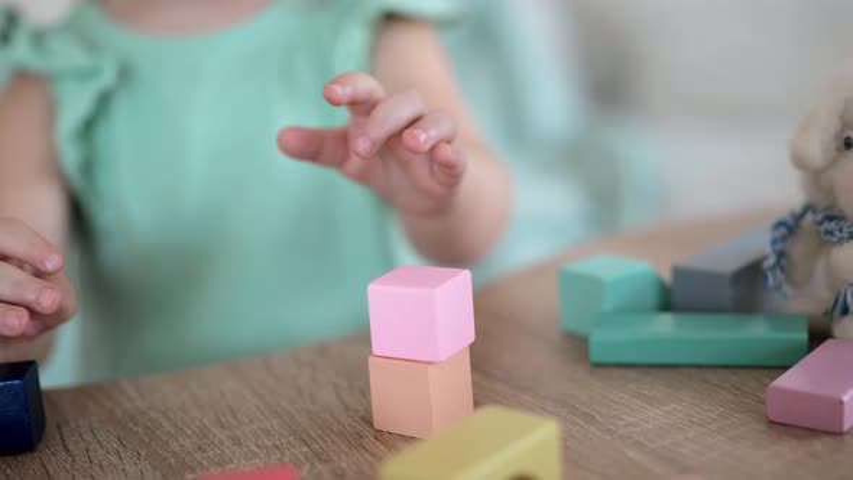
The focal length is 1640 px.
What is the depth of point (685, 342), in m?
0.70
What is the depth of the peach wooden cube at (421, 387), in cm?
64.3
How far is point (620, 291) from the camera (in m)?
0.75
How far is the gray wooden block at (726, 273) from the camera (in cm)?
73.6
